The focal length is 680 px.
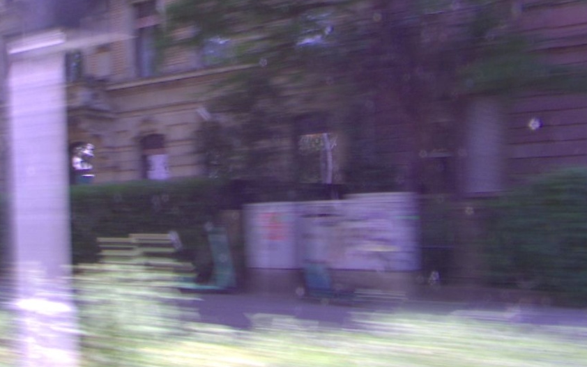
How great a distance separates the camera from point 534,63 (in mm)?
8413

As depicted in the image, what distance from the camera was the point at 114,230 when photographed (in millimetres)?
12468

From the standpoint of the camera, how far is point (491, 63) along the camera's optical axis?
8.23 meters

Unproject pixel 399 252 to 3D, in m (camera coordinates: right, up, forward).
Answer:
(1.47, -0.93, 9.56)

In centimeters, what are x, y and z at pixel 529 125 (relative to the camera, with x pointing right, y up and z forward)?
(497, 118, 1467)

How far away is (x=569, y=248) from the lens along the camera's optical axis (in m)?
8.67

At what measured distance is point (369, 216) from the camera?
971 cm

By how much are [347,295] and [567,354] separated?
3.46 m

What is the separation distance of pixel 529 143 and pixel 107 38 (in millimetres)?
12934

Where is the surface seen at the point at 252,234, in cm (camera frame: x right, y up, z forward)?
(-77, -92, 1278)

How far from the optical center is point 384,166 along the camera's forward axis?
14484 millimetres

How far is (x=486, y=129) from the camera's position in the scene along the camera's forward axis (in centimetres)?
1539

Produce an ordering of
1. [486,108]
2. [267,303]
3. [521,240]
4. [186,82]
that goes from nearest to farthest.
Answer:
[521,240] < [267,303] < [486,108] < [186,82]

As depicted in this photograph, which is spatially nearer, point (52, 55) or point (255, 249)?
point (52, 55)

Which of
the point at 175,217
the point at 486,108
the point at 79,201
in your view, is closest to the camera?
the point at 175,217

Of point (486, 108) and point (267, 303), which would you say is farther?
point (486, 108)

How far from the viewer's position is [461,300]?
9290 mm

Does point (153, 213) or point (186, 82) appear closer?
point (153, 213)

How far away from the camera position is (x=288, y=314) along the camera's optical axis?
8984 millimetres

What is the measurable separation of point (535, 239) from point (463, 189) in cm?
656

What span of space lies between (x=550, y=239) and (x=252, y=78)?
594 centimetres

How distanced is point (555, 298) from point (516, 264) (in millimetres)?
620

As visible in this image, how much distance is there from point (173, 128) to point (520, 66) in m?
13.0
